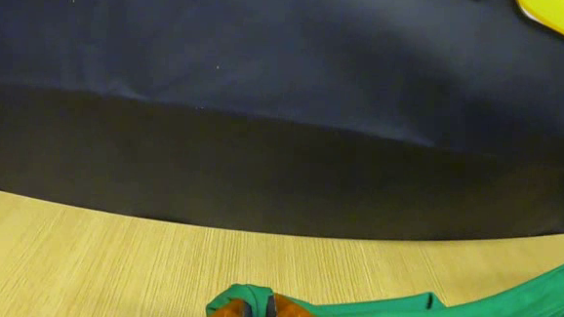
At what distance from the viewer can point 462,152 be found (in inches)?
10.96

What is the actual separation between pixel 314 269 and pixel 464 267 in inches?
8.54

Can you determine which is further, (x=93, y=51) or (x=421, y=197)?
(x=421, y=197)

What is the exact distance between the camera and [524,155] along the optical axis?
0.287m

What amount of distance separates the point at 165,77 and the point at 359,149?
17.8 cm

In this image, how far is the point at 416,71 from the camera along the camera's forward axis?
0.232 m

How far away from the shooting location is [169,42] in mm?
214

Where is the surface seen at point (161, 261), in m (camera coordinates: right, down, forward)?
(-0.120, 0.116, 0.280)

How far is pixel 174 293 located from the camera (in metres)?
0.255

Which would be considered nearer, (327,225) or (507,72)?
(507,72)

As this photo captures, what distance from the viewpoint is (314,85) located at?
9.31 inches

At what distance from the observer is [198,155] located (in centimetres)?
26.3

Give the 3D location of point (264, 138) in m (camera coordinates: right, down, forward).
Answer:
(-0.014, -0.019, 0.259)

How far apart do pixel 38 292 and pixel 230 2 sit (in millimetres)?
342

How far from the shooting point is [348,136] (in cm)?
26.3

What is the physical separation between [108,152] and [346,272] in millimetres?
282

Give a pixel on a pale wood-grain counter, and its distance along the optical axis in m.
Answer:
(62, 307), 0.206 m
